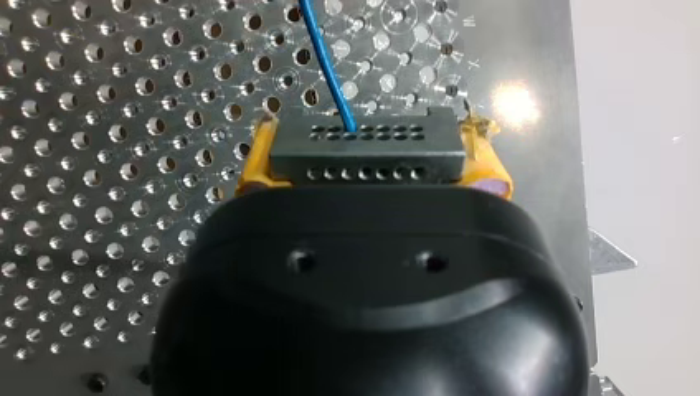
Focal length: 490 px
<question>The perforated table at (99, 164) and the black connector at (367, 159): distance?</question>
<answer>19.4 centimeters</answer>
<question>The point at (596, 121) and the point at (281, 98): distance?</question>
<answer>16.7 centimeters</answer>
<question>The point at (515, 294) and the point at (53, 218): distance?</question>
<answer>26.4 centimeters</answer>
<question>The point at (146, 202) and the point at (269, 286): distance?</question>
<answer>21.2 centimeters</answer>
